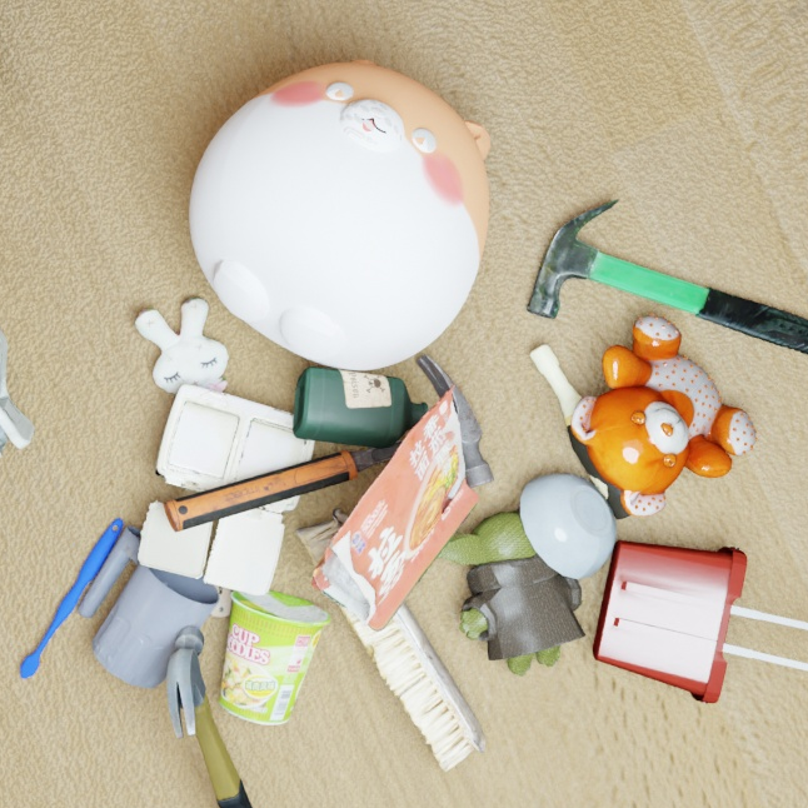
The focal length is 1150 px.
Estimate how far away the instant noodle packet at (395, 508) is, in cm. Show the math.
Edges: (454, 391), (314, 586)
Real span parallel to the image plane ≈ 20.0 cm
Span in pixels = sqrt((454 - 314)^2 + (586 - 391)^2) = 240 px
Depth = focal length * real span / span in pixels = 1150 * 20.0 / 240 = 95.8 cm
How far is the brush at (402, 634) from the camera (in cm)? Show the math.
Edges: (320, 524), (465, 760)
Real span parallel to the image plane ≈ 26.4 cm
Span in pixels = sqrt((465 - 320)^2 + (760 - 524)^2) = 277 px
Depth = focal length * real span / span in pixels = 1150 * 26.4 / 277 = 109.6 cm
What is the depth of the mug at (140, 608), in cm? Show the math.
Edges: (193, 578), (119, 679)
Real span parallel to the image plane ≈ 12.0 cm
Span in pixels = sqrt((193 - 119)^2 + (679 - 578)^2) = 125 px
Depth = focal length * real span / span in pixels = 1150 * 12.0 / 125 = 110.4 cm
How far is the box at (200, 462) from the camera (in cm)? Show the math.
Edges: (256, 402), (204, 581)
Real span parallel to the image plane ≈ 17.7 cm
Span in pixels = sqrt((256 - 204)^2 + (581 - 402)^2) = 186 px
Depth = focal length * real span / span in pixels = 1150 * 17.7 / 186 = 109.4 cm
